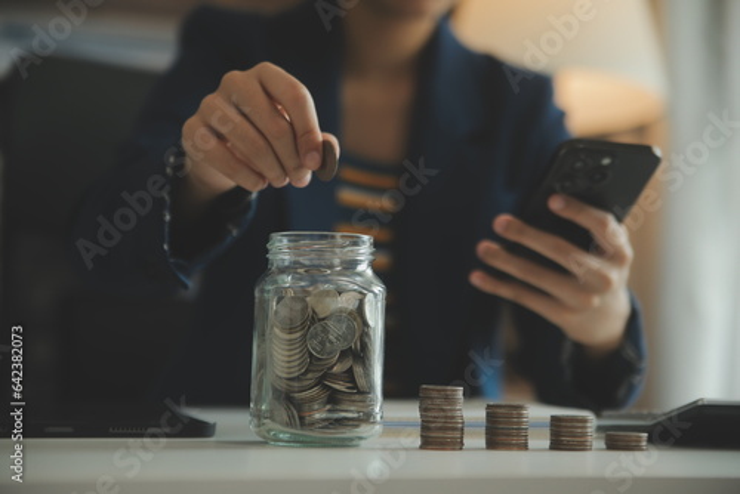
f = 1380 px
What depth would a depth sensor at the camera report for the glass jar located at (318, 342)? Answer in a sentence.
The glass jar located at (318, 342) appears at a camera distance of 30 inches.

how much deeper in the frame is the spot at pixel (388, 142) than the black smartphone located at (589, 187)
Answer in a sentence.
The distance from the camera to the spot at pixel (388, 142) minus the distance to the black smartphone located at (589, 187) comes out to 14 inches.

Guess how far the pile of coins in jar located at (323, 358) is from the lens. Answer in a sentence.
By my estimate, the pile of coins in jar located at (323, 358) is 30 inches from the camera.

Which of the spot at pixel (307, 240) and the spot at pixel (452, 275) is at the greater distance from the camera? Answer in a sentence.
In terms of distance to the camera, between the spot at pixel (307, 240) and the spot at pixel (452, 275) the larger belongs to the spot at pixel (452, 275).

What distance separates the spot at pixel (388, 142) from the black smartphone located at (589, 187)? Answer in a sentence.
The 3D distance between the spot at pixel (388, 142) and the black smartphone located at (589, 187) comes to 15 inches.

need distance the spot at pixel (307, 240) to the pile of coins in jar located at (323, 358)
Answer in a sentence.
The pile of coins in jar located at (323, 358) lies at a distance from the spot at pixel (307, 240) of about 3 inches.

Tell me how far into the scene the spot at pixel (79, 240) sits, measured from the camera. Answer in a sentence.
The camera is separated from the spot at pixel (79, 240) by 44 inches.

